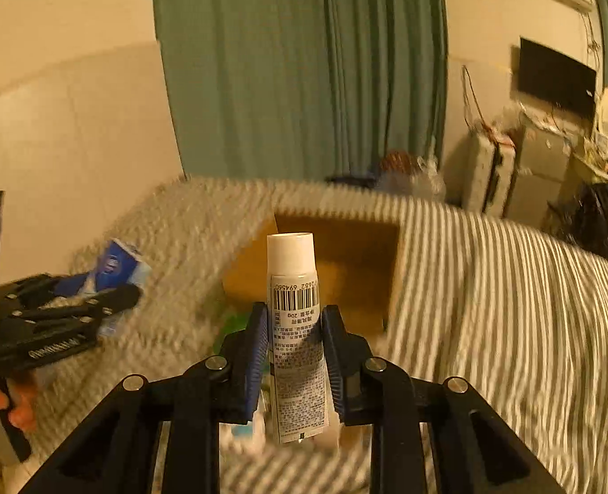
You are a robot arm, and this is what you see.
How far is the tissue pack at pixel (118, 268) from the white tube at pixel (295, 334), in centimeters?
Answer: 16.7 centimeters.
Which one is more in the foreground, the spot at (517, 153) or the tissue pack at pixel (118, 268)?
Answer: The tissue pack at pixel (118, 268).
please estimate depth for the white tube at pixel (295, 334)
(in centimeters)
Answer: 11.0 centimeters.
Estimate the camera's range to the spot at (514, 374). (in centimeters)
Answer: 26.7 centimeters.
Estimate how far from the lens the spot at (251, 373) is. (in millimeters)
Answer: 77 millimeters.
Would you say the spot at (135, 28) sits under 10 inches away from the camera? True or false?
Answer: False.
